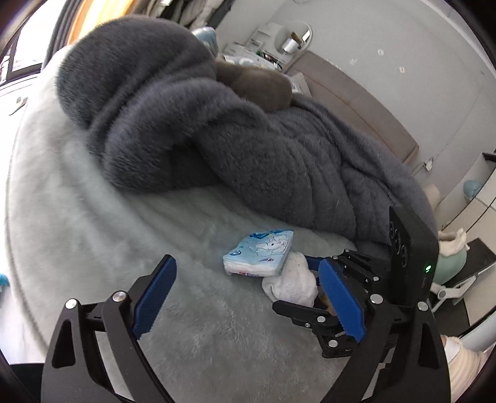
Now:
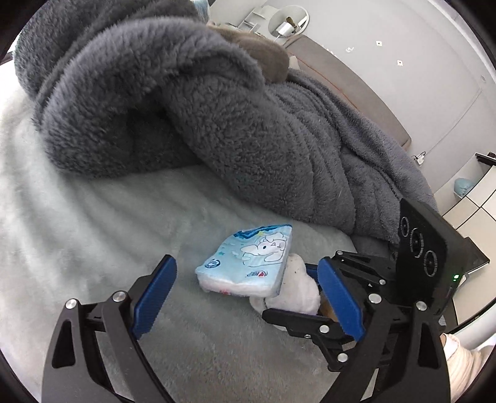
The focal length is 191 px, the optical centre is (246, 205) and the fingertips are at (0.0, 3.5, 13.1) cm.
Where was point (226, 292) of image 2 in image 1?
[244, 273]
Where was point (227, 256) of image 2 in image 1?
[245, 249]
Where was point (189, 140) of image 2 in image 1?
[214, 166]
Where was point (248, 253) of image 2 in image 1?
[260, 248]
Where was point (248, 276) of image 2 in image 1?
[260, 261]
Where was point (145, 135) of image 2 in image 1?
[181, 162]
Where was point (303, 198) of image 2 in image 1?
[304, 208]
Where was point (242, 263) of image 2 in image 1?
[256, 253]
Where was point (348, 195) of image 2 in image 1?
[346, 204]
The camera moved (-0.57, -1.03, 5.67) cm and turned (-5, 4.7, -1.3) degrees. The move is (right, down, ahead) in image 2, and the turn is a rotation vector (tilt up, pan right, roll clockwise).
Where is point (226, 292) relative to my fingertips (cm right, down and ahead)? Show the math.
In image 1: (244, 273)
Lens distortion: too large to triangulate
Depth by eye ≈ 11.1 cm
Right of the camera ≈ -1.3 cm
Down from the camera ≈ 5.5 cm
Offset = (right, down, depth) - fingertips = (-1.3, 5.5, 11.1) - (0.0, 3.5, 13.1) = (-1.3, 2.0, -2.0) cm
Would the fingertips close on that exact spot? maybe
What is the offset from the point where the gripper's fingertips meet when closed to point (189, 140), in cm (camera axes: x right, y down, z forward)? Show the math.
In image 1: (214, 166)
Lens distortion: small
With the camera's turn undone = (214, 166) rotated by (5, -4.7, 1.3) degrees = (198, 146)
Parallax in x = 198 - 189 = 9 px, too small to triangulate
Depth by eye ≈ 13.2 cm
Right of the camera ≈ -4.3 cm
Down from the camera ≈ -4.9 cm
Offset = (right, down, depth) - fingertips = (-4.3, -4.9, 13.2) - (0.0, 3.5, 13.1) = (-4.3, -8.4, 0.1) cm
Would the fingertips close on that exact spot? no
